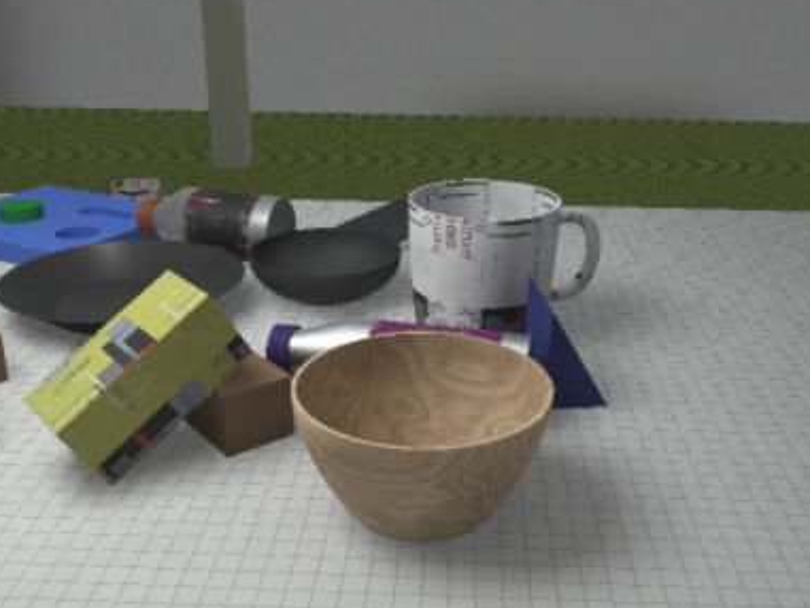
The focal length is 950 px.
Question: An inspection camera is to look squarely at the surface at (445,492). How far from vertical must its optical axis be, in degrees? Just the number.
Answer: 71

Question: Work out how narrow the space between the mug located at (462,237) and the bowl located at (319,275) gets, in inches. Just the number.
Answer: 1

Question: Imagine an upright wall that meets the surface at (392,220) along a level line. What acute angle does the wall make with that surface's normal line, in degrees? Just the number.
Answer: 0

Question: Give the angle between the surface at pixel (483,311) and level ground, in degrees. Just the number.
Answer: 85

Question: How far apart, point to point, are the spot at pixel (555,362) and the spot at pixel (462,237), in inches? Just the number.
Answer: 4

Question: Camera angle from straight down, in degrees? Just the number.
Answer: 68

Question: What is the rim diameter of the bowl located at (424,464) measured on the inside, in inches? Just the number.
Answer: 4

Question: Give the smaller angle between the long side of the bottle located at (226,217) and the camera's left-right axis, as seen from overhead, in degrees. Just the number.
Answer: 19

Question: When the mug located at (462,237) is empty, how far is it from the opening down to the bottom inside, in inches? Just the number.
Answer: 3

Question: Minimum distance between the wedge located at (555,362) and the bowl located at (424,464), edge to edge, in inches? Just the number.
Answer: 2

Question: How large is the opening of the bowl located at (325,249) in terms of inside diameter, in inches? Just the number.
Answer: 4

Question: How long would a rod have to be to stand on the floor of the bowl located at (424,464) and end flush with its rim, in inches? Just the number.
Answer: 2

